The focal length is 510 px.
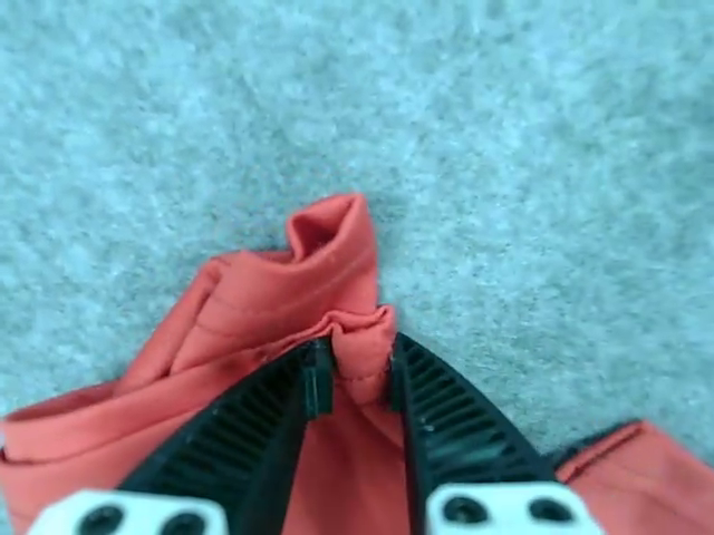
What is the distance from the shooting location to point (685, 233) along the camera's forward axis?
0.105 m

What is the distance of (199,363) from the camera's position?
0.117 m

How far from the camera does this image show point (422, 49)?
91 millimetres

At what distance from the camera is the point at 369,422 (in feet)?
0.414

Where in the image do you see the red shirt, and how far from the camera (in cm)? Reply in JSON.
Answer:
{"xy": [290, 324], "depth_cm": 11.5}

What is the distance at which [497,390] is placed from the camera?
4.94 inches

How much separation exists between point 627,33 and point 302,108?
0.192 ft

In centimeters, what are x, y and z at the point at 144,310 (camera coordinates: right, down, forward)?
(-4.7, 1.1, 11.9)

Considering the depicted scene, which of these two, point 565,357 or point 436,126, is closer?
point 436,126

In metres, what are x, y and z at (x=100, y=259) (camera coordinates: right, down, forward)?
(-0.054, -0.001, 0.114)

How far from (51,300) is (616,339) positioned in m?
0.131

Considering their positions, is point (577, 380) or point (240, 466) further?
point (577, 380)

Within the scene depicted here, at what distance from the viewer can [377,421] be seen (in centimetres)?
12.6

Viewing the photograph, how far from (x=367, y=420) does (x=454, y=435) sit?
0.038m

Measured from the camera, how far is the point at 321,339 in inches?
4.59

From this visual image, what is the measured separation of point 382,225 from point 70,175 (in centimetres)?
6.5

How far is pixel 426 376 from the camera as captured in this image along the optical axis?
0.346 ft
